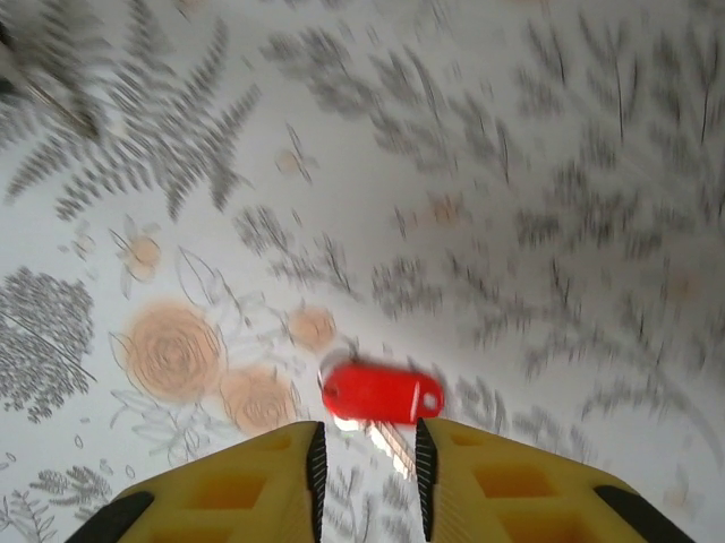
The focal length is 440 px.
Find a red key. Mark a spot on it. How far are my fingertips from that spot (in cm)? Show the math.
Where the fingertips would meet: pixel (371, 439), depth ≈ 9.3 cm
Red key: pixel (374, 393), depth ≈ 17.5 cm
Forward = object depth - fingertip depth = 17.5 - 9.3 = 8.2 cm
Right of the fingertips ≈ 0.2 cm
Down from the fingertips ≈ 1.3 cm
Total distance = √(forward² + right² + down²) = √(8.2² + 0.2² + 1.3²) = 8.3 cm
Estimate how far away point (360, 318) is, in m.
0.18
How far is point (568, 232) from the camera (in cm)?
17.2
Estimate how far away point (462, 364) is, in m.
0.18
